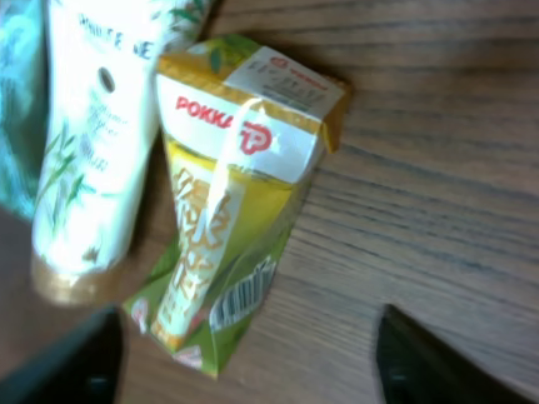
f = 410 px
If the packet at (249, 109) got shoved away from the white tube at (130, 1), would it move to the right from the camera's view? yes
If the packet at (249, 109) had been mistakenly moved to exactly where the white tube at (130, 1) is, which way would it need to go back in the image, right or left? right
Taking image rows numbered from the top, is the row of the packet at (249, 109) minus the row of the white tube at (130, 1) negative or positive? positive
